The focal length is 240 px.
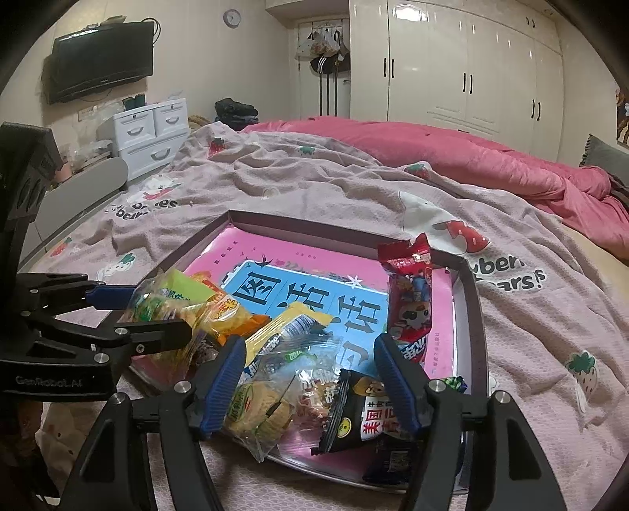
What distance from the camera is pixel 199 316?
0.461 ft

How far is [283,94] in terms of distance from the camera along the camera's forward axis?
8.200 ft

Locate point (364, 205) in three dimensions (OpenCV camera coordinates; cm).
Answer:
(8.0, -10.6, 35.4)

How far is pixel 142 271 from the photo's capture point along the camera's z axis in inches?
10.26

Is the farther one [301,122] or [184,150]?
[301,122]

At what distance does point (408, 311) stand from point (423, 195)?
1.004ft

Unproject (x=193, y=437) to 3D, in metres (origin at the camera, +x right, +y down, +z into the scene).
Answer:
(-0.034, 0.047, 0.051)

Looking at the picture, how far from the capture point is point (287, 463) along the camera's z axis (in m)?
0.09

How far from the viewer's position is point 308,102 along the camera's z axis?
8.771ft

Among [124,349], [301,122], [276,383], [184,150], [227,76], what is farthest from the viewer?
[227,76]

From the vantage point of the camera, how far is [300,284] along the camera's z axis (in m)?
0.24

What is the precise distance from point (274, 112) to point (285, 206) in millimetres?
2899

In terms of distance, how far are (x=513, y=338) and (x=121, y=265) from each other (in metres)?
0.48

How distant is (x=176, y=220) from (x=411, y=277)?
13.37 inches

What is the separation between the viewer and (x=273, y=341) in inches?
6.09

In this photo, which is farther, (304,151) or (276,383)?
(304,151)

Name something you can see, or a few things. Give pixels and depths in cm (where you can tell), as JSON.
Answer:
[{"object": "round biscuit", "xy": [258, 405], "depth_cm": 10.7}, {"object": "red packet", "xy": [411, 299], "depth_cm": 13.3}, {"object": "wall TV", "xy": [102, 65]}, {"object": "black packet", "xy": [368, 413], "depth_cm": 10.2}]

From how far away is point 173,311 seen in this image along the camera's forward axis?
133 mm
